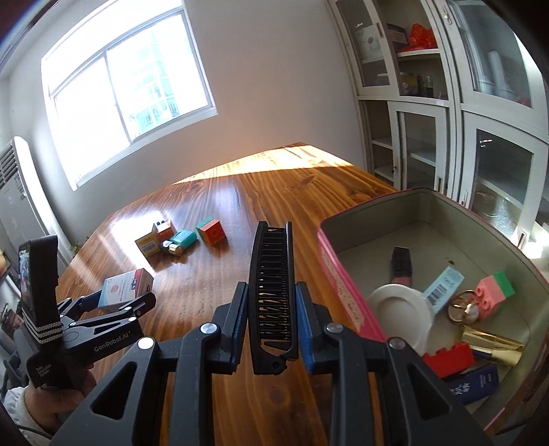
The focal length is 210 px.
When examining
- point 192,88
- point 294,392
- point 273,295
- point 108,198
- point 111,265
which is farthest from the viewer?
point 108,198

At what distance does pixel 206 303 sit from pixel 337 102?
1.482m

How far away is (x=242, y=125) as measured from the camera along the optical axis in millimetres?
1211

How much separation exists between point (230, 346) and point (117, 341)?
123mm

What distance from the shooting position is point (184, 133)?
1171 mm

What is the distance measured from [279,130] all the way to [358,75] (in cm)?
69.2

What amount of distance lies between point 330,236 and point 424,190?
0.150m

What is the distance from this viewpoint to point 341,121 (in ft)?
4.187

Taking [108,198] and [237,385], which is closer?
[237,385]

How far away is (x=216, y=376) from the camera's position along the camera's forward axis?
161mm

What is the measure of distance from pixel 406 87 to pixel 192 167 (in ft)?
4.681

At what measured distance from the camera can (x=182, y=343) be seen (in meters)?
0.067

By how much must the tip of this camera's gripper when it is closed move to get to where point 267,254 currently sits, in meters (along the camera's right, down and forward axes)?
(-0.002, -0.024, 0.002)

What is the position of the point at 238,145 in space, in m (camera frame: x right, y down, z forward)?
(-0.202, -0.576, 1.271)

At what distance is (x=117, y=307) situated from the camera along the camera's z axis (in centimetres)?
18.4

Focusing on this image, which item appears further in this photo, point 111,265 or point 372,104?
point 372,104

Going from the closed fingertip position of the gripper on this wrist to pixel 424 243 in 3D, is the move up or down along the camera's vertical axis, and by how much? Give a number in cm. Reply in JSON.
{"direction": "up", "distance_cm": 2.6}

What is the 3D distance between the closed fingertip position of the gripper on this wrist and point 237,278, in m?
0.144

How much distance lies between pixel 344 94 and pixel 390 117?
409mm

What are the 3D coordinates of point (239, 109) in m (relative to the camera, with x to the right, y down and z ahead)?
(-0.193, -0.786, 1.156)

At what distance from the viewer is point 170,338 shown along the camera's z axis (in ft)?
0.676

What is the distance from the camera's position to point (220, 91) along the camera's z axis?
107.8 centimetres

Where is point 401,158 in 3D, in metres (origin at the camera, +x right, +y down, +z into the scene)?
(0.799, -0.461, 1.045)

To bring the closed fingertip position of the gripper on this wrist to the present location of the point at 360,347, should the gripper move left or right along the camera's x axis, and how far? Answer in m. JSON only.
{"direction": "right", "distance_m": 0.032}

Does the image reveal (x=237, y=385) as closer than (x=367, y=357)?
No

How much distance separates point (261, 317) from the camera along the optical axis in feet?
0.347

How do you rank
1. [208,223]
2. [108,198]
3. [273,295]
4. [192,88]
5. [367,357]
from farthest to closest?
1. [108,198]
2. [192,88]
3. [208,223]
4. [273,295]
5. [367,357]
